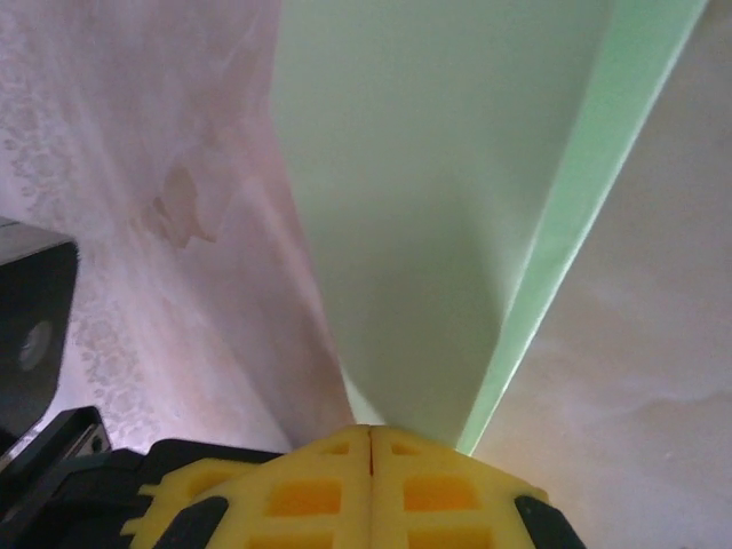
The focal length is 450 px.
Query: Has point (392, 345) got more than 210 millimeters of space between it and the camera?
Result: Nope
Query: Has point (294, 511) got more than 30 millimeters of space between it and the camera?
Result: Yep
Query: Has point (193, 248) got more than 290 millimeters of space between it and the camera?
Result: Nope
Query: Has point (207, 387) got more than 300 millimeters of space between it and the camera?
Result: Nope
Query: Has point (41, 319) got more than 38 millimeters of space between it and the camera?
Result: Yep
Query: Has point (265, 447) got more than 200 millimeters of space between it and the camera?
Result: Nope
